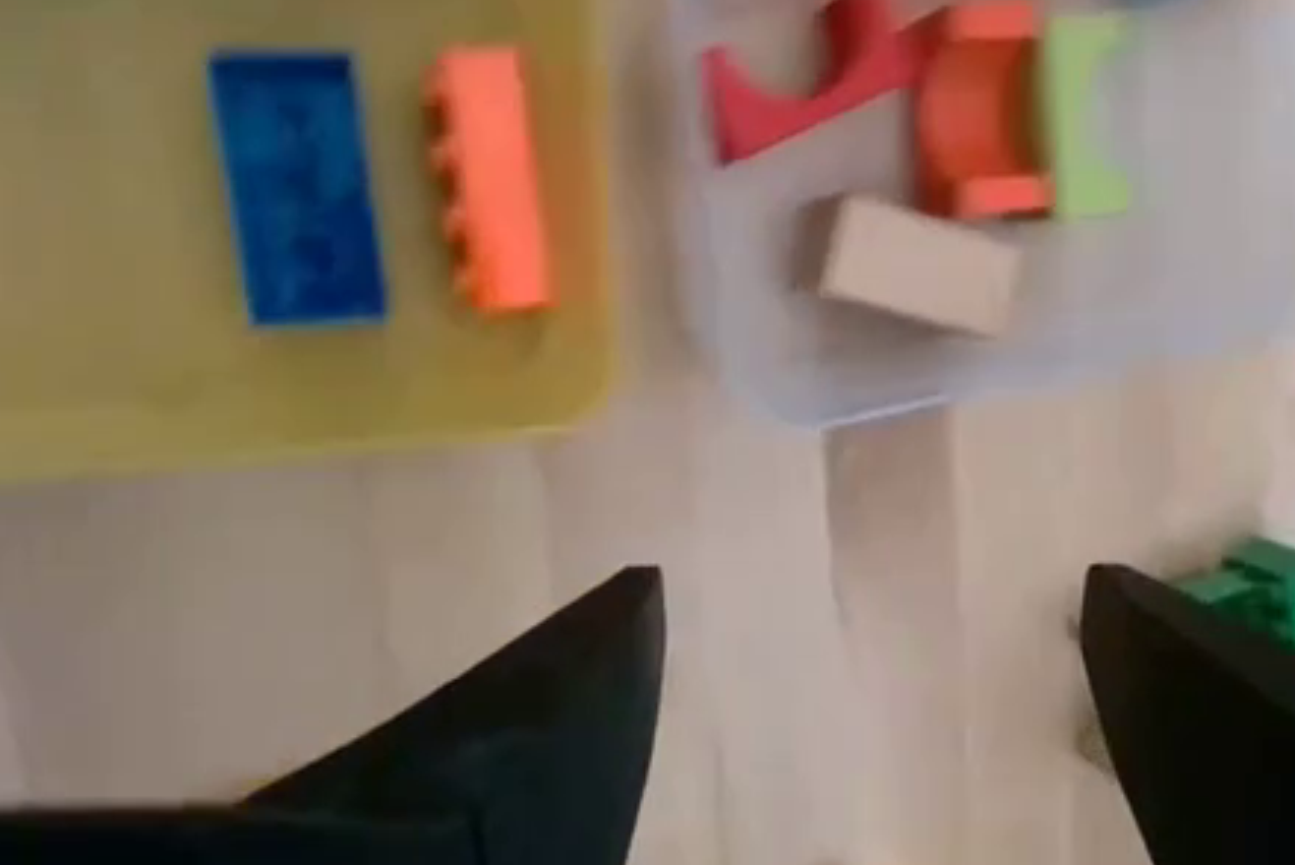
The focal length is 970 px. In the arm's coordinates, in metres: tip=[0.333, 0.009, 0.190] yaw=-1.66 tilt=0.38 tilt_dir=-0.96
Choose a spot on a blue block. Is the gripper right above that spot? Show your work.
Blue block: pixel (299, 181)
Going straight down, the gripper lands at: (640, 446)
Error right in the picture: about -0.087 m
Error up in the picture: about 0.072 m
Picture right, in the arm's axes = (cos(yaw), sin(yaw)) = (cos(-1.66), sin(-1.66)) = (-0.089, -0.996)
Picture up, in the arm's axes = (-sin(yaw), cos(yaw)) = (0.996, -0.089)
Move = error right * picture right + error up * picture up = -0.087 * (-0.089, -0.996) + 0.072 * (0.996, -0.089) = (0.079, 0.080) m
Target = tip + move = (0.333, 0.009) + (0.079, 0.080) = (0.412, 0.089) m
Distance to move = sqrt(0.079^2 + 0.080^2) = 0.112 m
Lined up (within 0.02 m)? 0.112 >= 0.02, so no
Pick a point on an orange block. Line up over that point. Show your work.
Orange block: pixel (488, 175)
Going straight down, the gripper lands at: (640, 446)
Error right in the picture: about -0.042 m
Error up in the picture: about 0.074 m
Picture right, in the arm's axes = (cos(yaw), sin(yaw)) = (cos(-1.66), sin(-1.66)) = (-0.089, -0.996)
Picture up, in the arm's axes = (-sin(yaw), cos(yaw)) = (0.996, -0.089)
Move = error right * picture right + error up * picture up = -0.042 * (-0.089, -0.996) + 0.074 * (0.996, -0.089) = (0.077, 0.035) m
Target = tip + move = (0.333, 0.009) + (0.077, 0.035) = (0.410, 0.044) m
Distance to move = sqrt(0.077^2 + 0.035^2) = 0.085 m
Lined up already (within 0.02 m)? 0.085 >= 0.02, so no
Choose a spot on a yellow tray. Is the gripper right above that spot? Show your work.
Yellow tray: pixel (207, 367)
Going straight down, the gripper lands at: (640, 446)
Error right in the picture: about -0.115 m
Error up in the picture: about 0.026 m
Picture right, in the arm's axes = (cos(yaw), sin(yaw)) = (cos(-1.66), sin(-1.66)) = (-0.089, -0.996)
Picture up, in the arm's axes = (-sin(yaw), cos(yaw)) = (0.996, -0.089)
Move = error right * picture right + error up * picture up = -0.115 * (-0.089, -0.996) + 0.026 * (0.996, -0.089) = (0.036, 0.112) m
Target = tip + move = (0.333, 0.009) + (0.036, 0.112) = (0.369, 0.121) m
Distance to move = sqrt(0.036^2 + 0.112^2) = 0.118 m
Lined up (within 0.02 m)? 0.118 >= 0.02, so no
